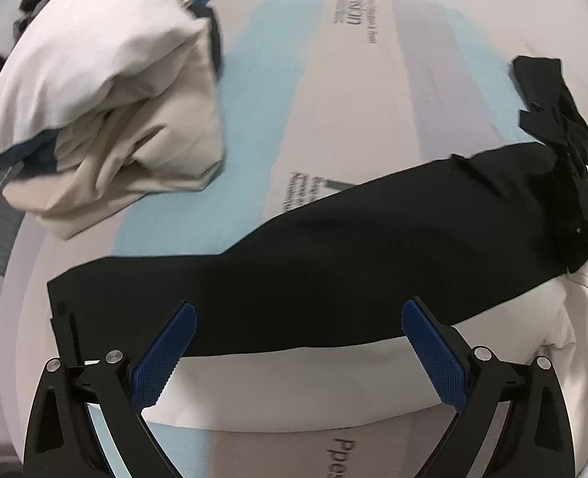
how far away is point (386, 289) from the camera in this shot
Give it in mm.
~162mm

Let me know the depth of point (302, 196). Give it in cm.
~21.8cm

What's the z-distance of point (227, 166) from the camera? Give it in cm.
~23.4cm

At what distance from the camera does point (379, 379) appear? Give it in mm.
~146mm

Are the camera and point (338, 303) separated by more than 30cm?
no

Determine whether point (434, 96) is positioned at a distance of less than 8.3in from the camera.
no

